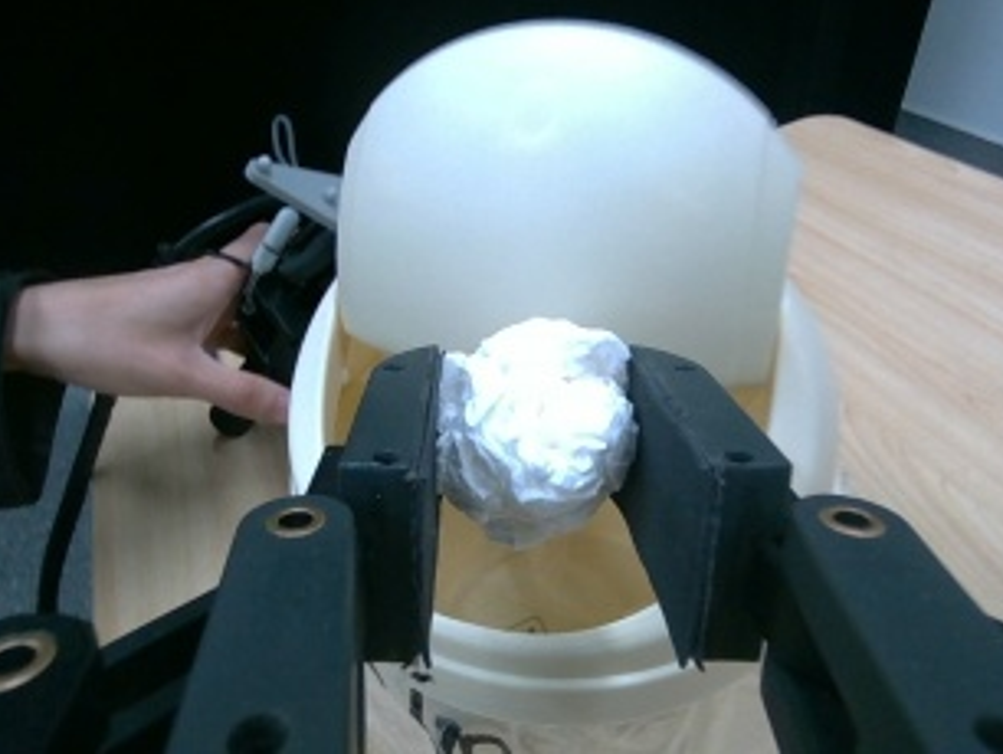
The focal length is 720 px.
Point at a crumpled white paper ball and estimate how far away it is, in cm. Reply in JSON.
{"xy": [535, 427], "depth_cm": 8.9}
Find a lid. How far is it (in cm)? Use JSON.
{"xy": [568, 181], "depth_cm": 12.4}
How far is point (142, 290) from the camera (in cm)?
30.1
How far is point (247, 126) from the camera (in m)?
1.174
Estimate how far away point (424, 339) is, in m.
0.143
